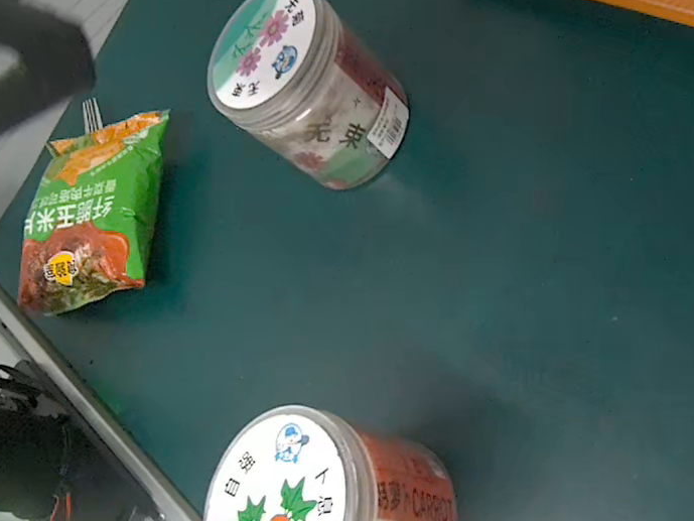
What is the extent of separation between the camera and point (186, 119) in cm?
60.5

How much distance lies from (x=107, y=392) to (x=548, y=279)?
0.346m

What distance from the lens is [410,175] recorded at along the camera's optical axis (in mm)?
435

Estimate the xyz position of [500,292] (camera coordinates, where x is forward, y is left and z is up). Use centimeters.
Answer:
(36.6, -8.7, -1.7)

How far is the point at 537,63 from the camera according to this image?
0.406m

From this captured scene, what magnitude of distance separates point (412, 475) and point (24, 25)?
224 mm

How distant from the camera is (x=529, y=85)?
0.404 metres

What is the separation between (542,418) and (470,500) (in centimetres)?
5.4

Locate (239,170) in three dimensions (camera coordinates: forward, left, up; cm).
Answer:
(54.0, 7.2, 6.0)

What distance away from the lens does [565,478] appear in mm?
306

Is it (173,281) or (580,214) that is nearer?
(580,214)

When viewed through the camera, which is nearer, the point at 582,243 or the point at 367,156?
the point at 582,243

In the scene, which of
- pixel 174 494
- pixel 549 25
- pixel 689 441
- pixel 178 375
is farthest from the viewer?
pixel 178 375

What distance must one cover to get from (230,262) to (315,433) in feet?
0.765

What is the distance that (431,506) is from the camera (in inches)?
12.44

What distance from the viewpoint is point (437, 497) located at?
0.322m

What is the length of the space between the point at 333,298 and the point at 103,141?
266 mm

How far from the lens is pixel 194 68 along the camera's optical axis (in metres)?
0.624

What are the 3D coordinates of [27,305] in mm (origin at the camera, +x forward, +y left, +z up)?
(594, 238, -37)

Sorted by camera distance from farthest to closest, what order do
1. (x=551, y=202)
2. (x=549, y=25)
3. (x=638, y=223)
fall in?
(x=549, y=25) > (x=551, y=202) > (x=638, y=223)

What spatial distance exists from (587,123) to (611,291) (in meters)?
0.098

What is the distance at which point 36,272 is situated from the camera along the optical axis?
57.6 centimetres

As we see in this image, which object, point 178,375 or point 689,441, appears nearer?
point 689,441
